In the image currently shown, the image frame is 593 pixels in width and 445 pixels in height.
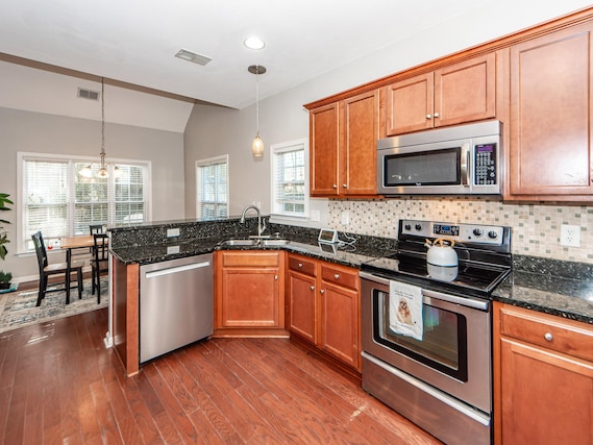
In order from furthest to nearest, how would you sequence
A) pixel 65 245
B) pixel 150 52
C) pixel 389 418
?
pixel 65 245 > pixel 150 52 > pixel 389 418

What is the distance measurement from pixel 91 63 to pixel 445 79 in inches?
128

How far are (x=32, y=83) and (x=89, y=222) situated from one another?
242cm

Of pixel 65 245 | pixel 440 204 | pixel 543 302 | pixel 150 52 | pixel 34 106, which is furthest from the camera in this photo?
pixel 34 106

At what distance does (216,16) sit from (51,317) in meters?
3.69

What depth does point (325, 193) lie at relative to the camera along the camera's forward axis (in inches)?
110

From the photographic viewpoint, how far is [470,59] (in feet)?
6.06

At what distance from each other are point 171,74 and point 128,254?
6.57 ft

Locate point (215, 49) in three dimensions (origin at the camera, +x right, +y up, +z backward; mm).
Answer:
(-730, 1565, -2767)

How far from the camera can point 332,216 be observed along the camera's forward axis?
10.6 ft

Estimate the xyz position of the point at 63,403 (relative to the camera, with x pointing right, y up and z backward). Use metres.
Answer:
(-1.58, -1.23, -2.11)

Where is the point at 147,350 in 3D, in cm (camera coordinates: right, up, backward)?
(-122, -105, -253)

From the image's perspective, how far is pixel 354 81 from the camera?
2953 millimetres

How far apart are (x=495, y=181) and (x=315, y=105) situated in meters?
1.73

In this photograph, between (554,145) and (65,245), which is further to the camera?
(65,245)

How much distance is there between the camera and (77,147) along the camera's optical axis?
18.5 ft

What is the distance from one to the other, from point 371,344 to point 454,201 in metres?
1.22

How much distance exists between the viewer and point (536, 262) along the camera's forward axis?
6.12 ft

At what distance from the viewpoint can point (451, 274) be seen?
1809 millimetres

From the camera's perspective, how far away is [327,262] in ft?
8.00

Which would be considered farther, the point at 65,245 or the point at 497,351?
the point at 65,245

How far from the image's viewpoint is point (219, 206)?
5.50 metres

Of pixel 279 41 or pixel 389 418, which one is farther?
pixel 279 41
